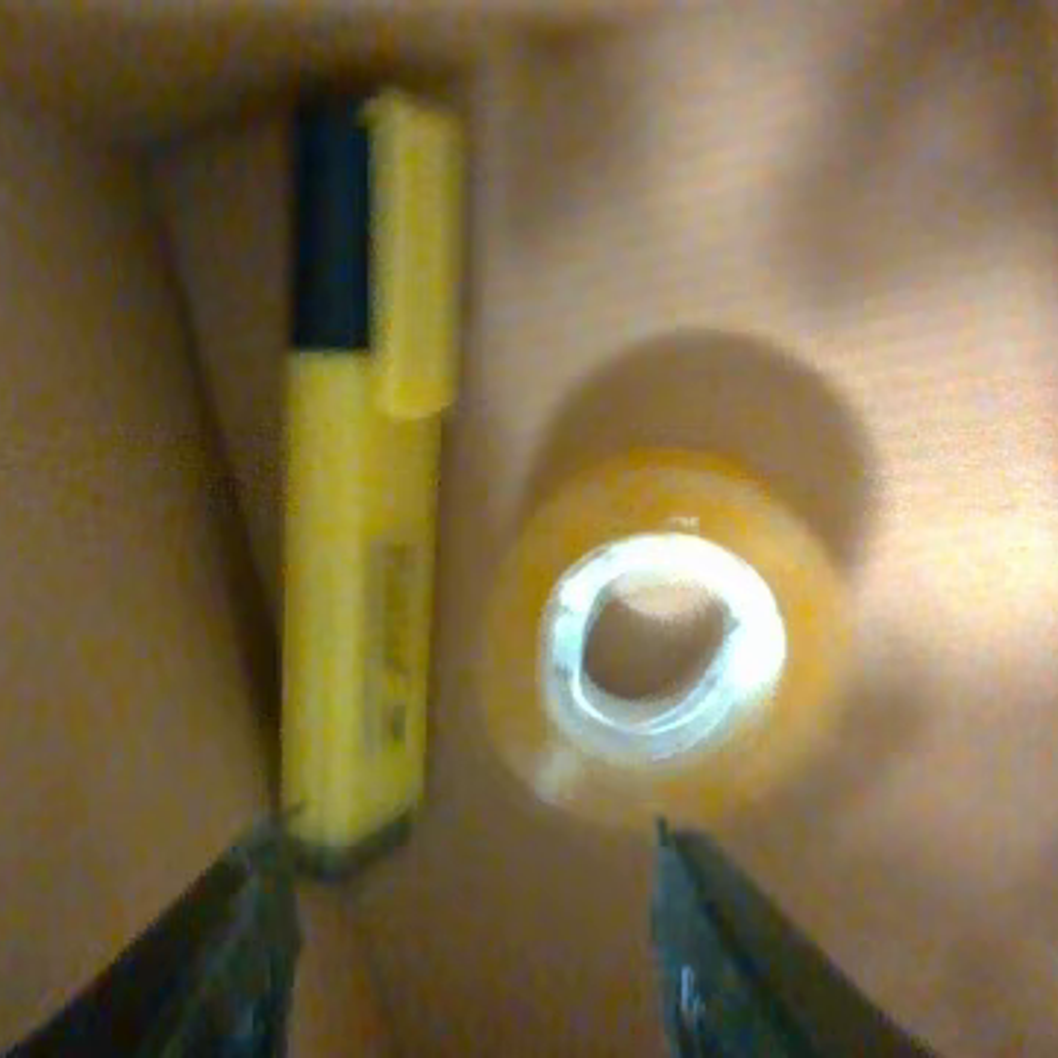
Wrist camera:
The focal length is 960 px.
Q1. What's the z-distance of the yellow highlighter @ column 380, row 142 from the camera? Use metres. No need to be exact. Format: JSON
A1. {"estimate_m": 0.13}

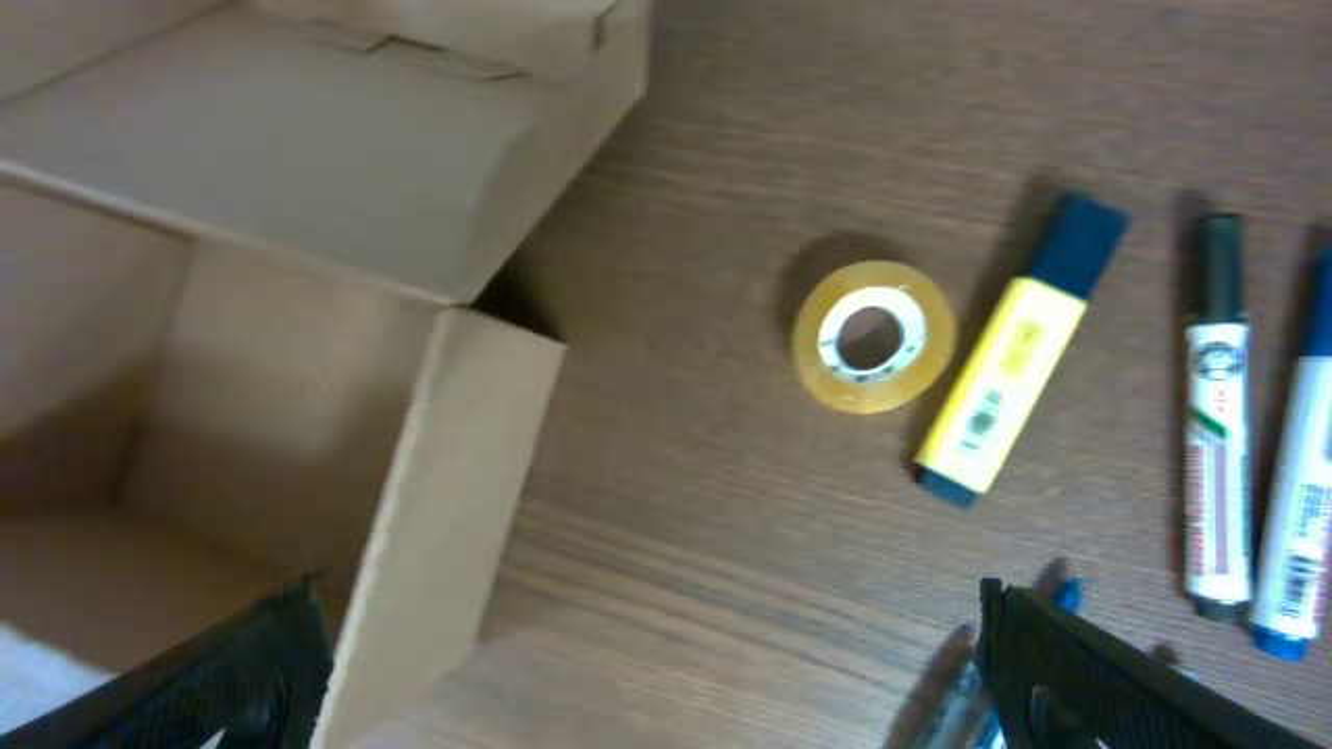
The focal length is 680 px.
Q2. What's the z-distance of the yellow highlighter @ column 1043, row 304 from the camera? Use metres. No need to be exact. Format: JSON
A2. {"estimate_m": 0.24}

